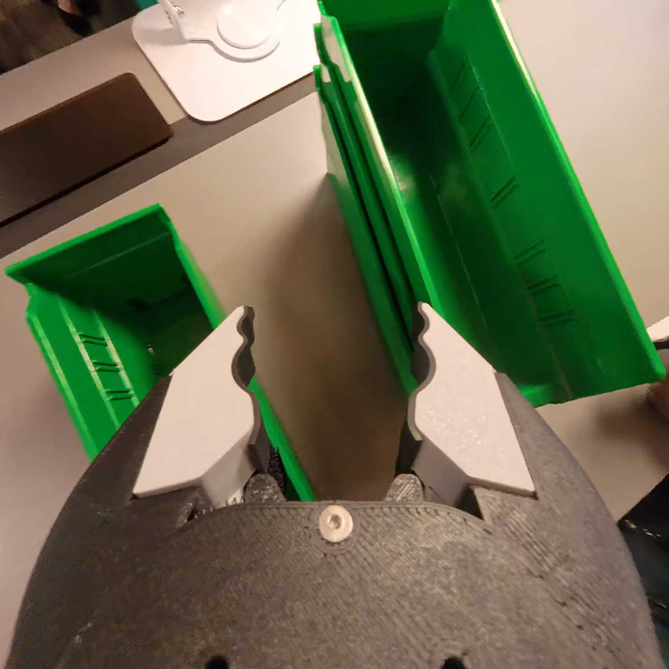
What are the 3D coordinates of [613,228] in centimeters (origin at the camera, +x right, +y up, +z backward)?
(32.5, 12.4, -32.6)

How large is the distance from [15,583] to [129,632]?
1.176 feet

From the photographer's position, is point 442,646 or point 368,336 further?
point 368,336

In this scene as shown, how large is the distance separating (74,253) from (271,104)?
0.27m

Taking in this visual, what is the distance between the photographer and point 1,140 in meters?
0.30

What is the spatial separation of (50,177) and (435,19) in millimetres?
388

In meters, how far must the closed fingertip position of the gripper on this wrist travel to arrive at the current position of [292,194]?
0.21

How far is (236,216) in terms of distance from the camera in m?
0.30

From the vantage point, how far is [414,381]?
0.592 ft

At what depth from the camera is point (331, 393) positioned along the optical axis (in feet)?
0.92

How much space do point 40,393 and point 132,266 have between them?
0.16m

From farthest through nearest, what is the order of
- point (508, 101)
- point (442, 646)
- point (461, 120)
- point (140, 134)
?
point (140, 134) > point (461, 120) > point (508, 101) > point (442, 646)

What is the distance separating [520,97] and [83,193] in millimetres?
396

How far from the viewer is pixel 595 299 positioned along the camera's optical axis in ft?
0.53

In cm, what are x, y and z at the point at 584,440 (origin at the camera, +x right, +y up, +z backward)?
(25.7, -10.9, -28.9)

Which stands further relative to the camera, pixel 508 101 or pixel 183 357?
pixel 183 357

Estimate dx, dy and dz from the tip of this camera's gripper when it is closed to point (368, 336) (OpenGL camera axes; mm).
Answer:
(35, -18, -139)

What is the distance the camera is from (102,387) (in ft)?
0.64

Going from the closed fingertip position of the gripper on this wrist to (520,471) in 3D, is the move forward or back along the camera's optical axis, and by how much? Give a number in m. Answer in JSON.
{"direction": "back", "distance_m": 0.090}

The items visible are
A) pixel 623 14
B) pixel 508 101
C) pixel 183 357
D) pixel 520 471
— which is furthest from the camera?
pixel 623 14

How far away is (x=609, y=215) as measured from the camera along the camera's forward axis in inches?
12.92

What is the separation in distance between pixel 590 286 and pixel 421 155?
188mm

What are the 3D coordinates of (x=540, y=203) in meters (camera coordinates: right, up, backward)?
(0.130, 0.083, -0.178)

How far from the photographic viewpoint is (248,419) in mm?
74

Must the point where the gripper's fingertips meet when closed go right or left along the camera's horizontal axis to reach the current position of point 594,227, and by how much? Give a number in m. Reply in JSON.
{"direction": "right", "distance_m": 0.144}

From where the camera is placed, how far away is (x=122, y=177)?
299 mm

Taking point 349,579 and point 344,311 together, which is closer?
point 349,579
